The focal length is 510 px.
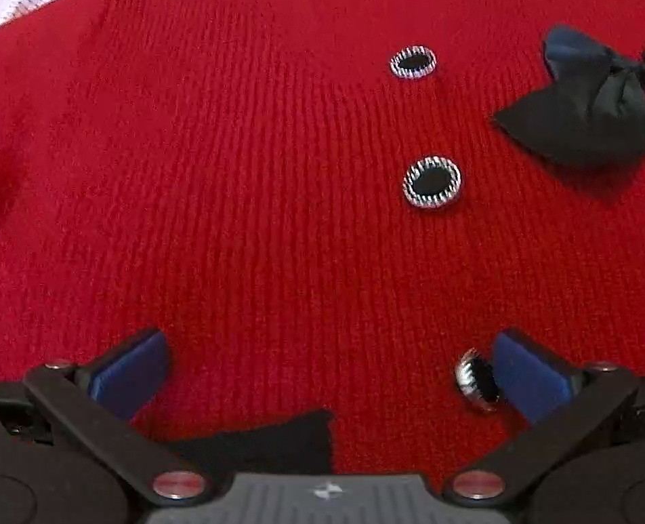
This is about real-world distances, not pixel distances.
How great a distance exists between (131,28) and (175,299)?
0.177 meters

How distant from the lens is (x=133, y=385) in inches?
4.61

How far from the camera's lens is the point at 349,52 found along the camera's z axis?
8.97 inches

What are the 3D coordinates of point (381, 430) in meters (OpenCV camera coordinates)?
(0.016, 0.048, 0.139)

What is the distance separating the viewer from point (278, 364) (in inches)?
5.98

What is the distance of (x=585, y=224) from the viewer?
169 millimetres

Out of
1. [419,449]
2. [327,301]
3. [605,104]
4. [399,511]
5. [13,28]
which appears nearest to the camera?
[399,511]

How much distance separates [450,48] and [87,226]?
7.20 inches

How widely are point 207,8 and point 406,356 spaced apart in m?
0.220

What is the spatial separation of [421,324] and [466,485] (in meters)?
0.093

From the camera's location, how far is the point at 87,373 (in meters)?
0.100

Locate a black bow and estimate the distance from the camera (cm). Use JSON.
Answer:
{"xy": [635, 110], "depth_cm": 19.4}

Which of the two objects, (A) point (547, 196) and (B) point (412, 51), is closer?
(A) point (547, 196)

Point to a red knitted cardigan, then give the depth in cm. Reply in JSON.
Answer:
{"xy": [229, 197], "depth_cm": 18.6}

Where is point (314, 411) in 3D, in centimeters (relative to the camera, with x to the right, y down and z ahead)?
(-0.2, 4.3, 14.3)

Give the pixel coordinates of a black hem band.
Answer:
(263,441)

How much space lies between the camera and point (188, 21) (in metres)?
0.250

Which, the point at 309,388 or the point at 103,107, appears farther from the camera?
the point at 103,107

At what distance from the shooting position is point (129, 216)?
18.5 centimetres

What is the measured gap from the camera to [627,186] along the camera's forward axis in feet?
0.578
